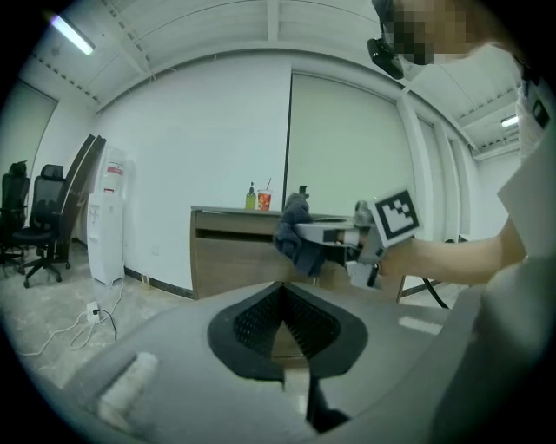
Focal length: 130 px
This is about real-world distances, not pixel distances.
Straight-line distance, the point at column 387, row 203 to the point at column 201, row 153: 116 cm.
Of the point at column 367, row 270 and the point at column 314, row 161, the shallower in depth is the point at column 367, row 270.
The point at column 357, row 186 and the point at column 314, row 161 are 46 cm apart.
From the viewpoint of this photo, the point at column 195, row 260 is 34 cm away.
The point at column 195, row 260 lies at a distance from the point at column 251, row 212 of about 23 cm.
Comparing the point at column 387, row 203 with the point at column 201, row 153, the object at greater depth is the point at column 201, row 153.
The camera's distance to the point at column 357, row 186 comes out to 107 cm.
